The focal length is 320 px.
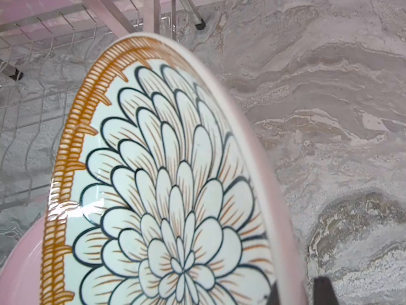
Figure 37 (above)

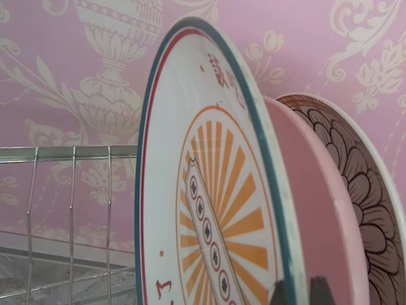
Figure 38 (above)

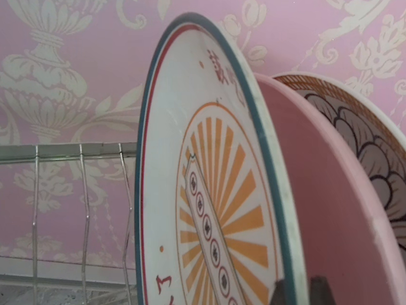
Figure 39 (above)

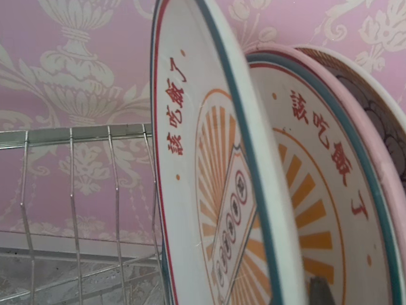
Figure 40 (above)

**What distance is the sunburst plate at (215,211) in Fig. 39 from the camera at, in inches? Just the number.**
6.1

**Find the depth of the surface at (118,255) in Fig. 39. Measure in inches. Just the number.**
21.1

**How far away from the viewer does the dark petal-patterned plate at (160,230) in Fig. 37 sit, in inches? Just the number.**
7.7

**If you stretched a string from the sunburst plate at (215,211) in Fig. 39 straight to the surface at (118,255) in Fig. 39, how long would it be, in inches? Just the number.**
16.2

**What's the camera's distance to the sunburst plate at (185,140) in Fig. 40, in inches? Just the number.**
7.2

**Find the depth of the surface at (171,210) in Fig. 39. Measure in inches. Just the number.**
7.8

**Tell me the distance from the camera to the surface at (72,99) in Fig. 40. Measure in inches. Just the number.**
15.5

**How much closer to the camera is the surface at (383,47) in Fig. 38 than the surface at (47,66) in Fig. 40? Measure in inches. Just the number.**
2.5

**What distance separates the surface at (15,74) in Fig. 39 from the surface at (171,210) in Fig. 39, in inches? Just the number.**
9.0

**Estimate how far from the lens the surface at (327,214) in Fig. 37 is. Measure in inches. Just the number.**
14.5

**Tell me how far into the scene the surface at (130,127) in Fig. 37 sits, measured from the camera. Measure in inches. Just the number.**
7.9

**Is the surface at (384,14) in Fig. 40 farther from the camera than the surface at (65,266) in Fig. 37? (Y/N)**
Y

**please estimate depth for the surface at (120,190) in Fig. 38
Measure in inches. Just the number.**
20.6

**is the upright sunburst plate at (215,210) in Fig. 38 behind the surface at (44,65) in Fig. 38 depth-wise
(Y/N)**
N

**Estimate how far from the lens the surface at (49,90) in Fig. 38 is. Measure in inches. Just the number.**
16.8

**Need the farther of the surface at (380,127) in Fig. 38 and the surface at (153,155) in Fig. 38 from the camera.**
surface at (380,127) in Fig. 38

